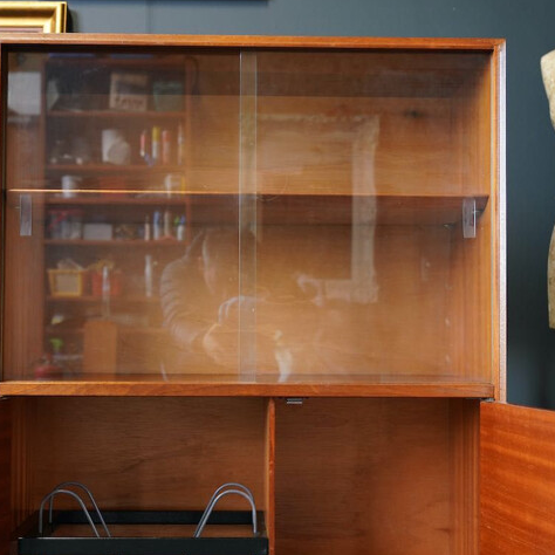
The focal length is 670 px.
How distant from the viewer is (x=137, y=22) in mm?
1586

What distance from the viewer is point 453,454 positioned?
1353mm

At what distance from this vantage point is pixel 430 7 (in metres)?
1.62

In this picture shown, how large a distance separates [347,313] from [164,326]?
0.35 meters

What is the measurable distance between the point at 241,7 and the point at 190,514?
1142 mm

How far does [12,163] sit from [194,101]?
0.35 m

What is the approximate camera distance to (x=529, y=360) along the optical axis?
1.59 meters

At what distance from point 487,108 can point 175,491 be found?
96cm

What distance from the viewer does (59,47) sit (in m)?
1.23

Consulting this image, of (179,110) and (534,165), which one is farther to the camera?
(534,165)

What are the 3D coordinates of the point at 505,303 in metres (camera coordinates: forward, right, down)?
(1.16, 0.39, 0.05)

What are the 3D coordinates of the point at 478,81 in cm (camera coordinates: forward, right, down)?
(125, 36, -35)

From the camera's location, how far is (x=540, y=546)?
3.04 ft

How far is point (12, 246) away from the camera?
3.97 feet

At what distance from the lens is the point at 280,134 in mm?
1267

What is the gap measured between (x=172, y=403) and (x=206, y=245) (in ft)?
1.19

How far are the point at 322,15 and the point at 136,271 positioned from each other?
2.53ft

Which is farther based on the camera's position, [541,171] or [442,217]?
[541,171]

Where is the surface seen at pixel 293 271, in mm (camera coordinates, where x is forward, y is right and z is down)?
(1282, 30, -11)

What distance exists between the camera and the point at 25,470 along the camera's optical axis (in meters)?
1.30

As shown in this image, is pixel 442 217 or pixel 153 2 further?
pixel 153 2
